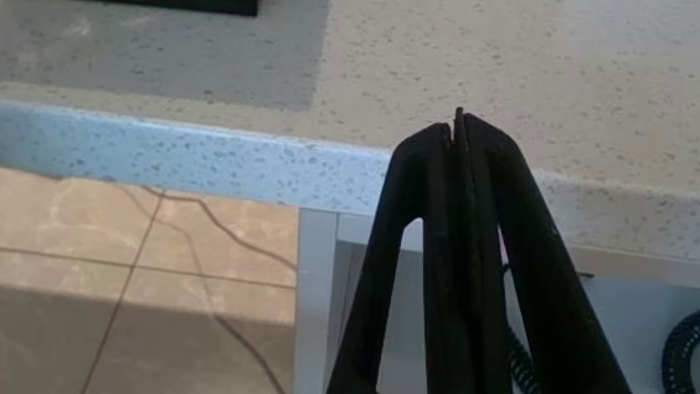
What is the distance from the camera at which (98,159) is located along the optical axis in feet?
1.142

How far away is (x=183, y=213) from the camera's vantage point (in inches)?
56.83

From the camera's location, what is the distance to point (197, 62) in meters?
0.371

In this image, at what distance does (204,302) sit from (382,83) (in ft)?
3.279

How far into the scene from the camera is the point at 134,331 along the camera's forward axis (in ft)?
4.148

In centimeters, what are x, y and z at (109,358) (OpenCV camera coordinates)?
(-36.4, 24.4, 123.3)

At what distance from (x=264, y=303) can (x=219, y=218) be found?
0.692ft

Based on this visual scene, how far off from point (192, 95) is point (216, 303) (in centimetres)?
99.6

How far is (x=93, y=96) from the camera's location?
0.347 metres

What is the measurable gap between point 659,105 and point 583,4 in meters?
0.087

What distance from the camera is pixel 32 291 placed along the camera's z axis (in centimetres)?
130.6

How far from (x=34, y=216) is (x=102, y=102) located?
3.824 feet

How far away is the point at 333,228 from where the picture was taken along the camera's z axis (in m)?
0.360

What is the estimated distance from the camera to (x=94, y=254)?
1.366 meters

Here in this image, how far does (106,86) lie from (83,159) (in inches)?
1.31

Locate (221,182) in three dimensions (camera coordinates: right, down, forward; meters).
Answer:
(-0.055, -0.007, 0.348)

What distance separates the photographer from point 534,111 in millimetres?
360

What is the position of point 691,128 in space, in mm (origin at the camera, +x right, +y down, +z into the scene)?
(157, -31, 358)
